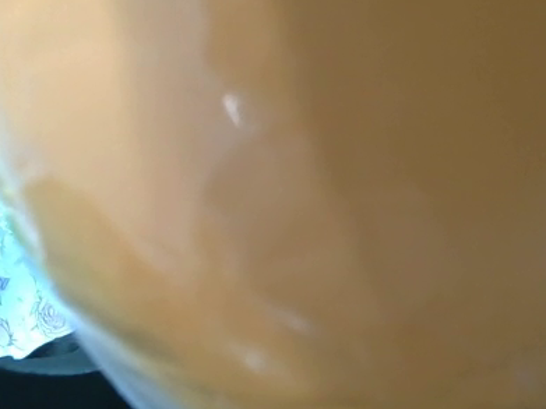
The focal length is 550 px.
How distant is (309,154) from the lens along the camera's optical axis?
5.1 cm

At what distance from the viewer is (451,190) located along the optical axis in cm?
5.1

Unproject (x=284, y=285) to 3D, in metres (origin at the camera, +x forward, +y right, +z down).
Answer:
(0.055, 0.001, 0.008)

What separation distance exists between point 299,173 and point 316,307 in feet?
0.04

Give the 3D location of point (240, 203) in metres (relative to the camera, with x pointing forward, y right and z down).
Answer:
(0.054, -0.003, 0.000)

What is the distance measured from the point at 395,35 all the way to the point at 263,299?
0.095 ft

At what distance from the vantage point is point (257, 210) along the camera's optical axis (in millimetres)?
54

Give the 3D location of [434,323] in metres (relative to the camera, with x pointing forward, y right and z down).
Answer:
(0.055, 0.016, 0.012)

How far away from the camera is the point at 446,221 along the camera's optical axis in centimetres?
5.2

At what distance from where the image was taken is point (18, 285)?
34.8 centimetres

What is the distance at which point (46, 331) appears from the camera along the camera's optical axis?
13.49 inches

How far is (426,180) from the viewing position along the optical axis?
51mm

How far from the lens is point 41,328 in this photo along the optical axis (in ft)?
1.13

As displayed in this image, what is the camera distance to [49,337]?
342 millimetres

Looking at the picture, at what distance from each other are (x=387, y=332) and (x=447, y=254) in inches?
0.39
